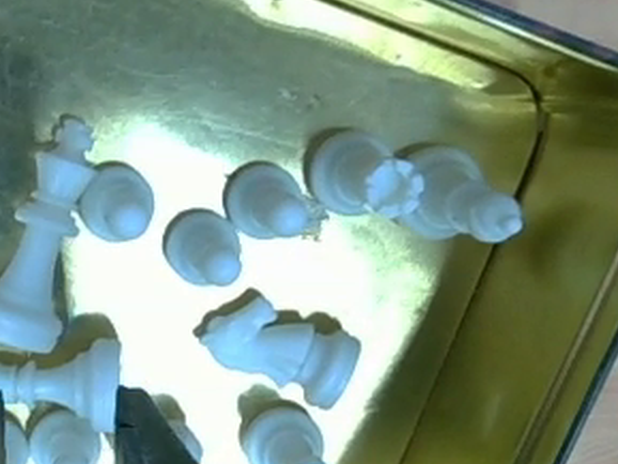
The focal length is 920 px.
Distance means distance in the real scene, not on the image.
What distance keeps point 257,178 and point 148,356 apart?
1.76 inches

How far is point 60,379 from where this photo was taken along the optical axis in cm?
18.3

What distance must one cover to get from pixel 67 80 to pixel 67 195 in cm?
2.4

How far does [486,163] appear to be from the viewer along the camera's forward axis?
0.706 feet

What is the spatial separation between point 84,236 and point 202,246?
25 millimetres

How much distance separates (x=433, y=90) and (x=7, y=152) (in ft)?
0.299

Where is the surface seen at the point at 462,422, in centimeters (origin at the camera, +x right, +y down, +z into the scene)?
(3.2, 4.1, 20.9)

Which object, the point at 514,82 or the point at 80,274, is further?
the point at 514,82

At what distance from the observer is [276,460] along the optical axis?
7.86 inches

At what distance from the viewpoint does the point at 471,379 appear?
212 millimetres

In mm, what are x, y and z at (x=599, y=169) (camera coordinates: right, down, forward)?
(54, -11, 194)

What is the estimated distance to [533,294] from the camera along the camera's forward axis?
0.203m

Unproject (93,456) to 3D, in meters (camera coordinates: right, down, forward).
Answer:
(-0.046, 0.048, 0.190)

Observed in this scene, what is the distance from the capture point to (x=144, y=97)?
0.622ft

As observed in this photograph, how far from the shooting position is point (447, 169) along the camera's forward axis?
200 mm

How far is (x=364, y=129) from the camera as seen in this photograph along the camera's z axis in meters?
0.205

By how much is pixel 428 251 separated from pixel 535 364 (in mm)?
36

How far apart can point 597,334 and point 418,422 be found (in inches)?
2.27

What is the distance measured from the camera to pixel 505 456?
0.619 feet

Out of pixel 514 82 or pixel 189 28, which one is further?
pixel 514 82
